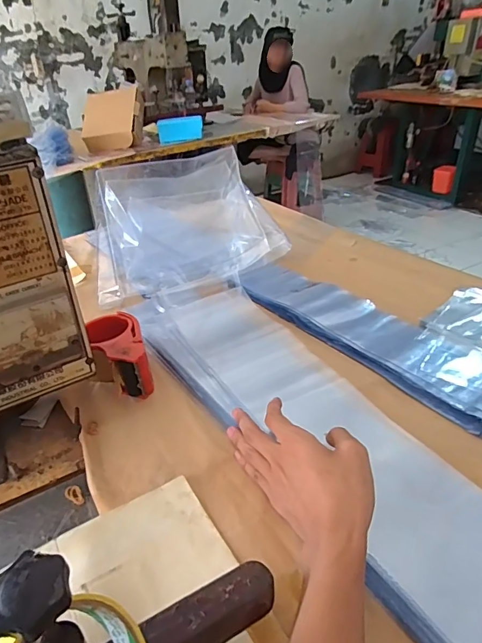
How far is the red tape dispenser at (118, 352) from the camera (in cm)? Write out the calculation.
Endpoints: (117, 311), (140, 399)
Real size ≈ 11.9 cm
Size in pixels = √((140 - 117)² + (399 - 311)²) = 91 px
Focal length ≈ 430 px
Distance from the camera = focal length × real size / size in pixels = 430 × 11.9 / 91 = 56.2 cm
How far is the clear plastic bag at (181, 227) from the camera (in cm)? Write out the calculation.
Endpoints: (97, 282), (287, 238)
Real size ≈ 37.4 cm
Size in pixels = √((287 - 97)² + (282 - 238)²) = 195 px
Distance from the camera = focal length × real size / size in pixels = 430 × 37.4 / 195 = 82.5 cm
